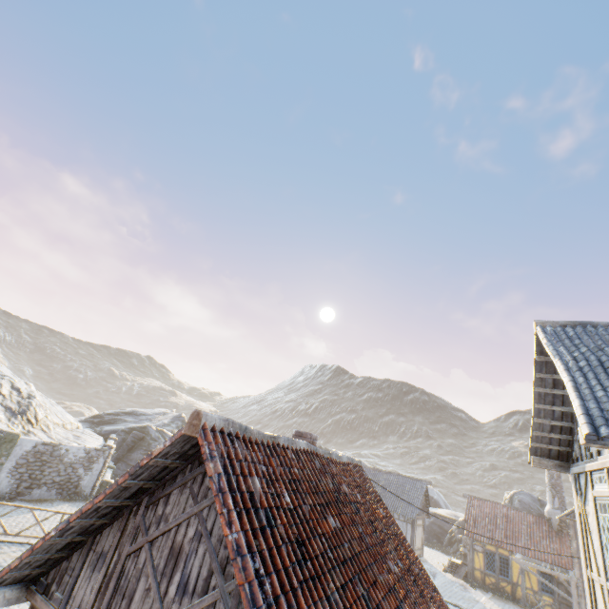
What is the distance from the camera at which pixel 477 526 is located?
24.6 m

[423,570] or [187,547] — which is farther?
[423,570]

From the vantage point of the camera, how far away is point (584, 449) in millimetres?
6793

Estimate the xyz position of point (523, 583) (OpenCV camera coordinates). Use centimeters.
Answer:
(1542, 1963, 2141)

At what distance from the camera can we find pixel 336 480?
702 centimetres

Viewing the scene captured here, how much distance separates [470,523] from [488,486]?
6204cm

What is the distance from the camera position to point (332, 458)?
7969 millimetres

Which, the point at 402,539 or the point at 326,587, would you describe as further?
the point at 402,539

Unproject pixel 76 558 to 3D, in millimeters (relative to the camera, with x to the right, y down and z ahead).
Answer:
(-3476, 3868, 4645)

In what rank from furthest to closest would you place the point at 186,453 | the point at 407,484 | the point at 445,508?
the point at 445,508, the point at 407,484, the point at 186,453

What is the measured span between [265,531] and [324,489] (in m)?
2.67

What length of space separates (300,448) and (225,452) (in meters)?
2.69

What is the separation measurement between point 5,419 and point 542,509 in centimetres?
4691

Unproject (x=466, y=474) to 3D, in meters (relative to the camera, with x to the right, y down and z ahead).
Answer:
(42.23, 44.21, 79.25)

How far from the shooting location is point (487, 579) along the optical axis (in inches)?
894

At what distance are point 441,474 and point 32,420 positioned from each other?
84243mm

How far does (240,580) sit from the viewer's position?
297 cm

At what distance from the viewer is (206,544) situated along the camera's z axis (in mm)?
3910

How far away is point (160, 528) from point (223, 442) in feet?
4.96

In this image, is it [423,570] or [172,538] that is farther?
[423,570]

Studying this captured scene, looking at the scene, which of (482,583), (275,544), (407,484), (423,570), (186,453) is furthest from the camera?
(407,484)

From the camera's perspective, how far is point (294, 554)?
388 centimetres

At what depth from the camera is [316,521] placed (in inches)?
194
